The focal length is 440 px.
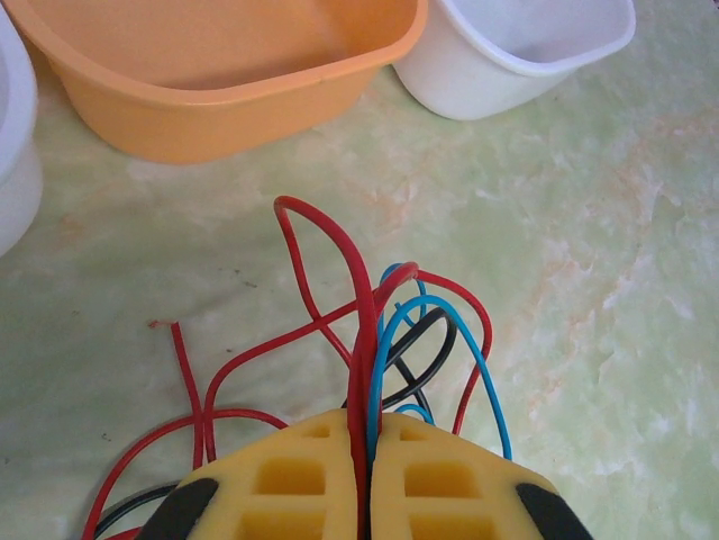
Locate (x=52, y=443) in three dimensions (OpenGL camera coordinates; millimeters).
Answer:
(-107, -61, -153)

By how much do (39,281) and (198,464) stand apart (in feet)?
0.300

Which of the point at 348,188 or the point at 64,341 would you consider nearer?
the point at 64,341

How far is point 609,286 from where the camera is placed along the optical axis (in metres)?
0.287

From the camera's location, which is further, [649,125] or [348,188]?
[649,125]

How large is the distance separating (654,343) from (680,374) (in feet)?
0.088

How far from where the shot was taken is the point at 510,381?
234mm

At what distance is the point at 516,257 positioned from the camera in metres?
0.263

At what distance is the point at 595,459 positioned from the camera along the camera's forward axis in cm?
24.1

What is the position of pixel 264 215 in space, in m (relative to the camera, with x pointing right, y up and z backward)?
(-0.045, 0.026, -0.209)

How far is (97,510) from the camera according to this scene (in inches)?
5.92

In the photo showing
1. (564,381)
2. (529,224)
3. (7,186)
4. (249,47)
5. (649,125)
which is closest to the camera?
(7,186)

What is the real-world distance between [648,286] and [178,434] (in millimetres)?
305

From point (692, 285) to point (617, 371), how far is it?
115mm

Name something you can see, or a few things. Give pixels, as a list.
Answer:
- red cable (362,336)

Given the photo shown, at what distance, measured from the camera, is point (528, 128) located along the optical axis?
302 millimetres

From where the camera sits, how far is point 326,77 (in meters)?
0.163

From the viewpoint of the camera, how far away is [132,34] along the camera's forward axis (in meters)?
0.206
